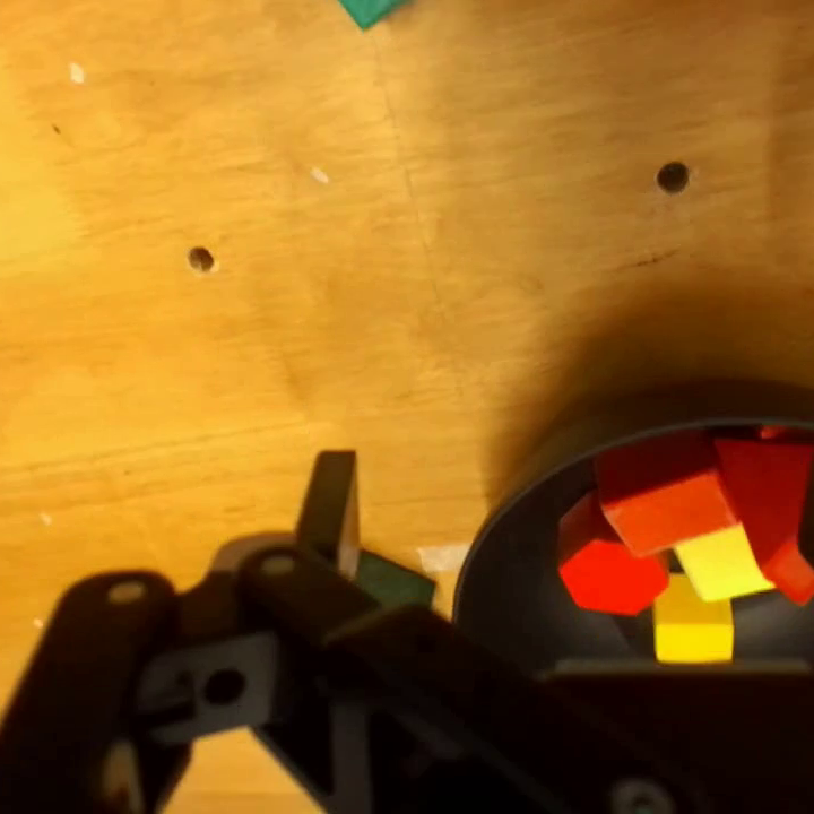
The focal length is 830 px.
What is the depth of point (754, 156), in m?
0.243
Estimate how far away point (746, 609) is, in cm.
32.0
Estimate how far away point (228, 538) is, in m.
0.361
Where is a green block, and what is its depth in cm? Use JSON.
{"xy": [393, 583], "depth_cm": 34.3}
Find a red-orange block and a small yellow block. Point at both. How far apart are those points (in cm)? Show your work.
Red-orange block: at (614, 580), depth: about 28.2 cm
Small yellow block: at (690, 620), depth: about 30.6 cm
Offset across the image: about 3.8 cm
Depth offset = 30.6 - 28.2 = 2.4 cm
Total distance = sqrt(offset across the image^2 + depth offset^2) = sqrt(3.8^2 + 2.4^2) = 4.5 cm
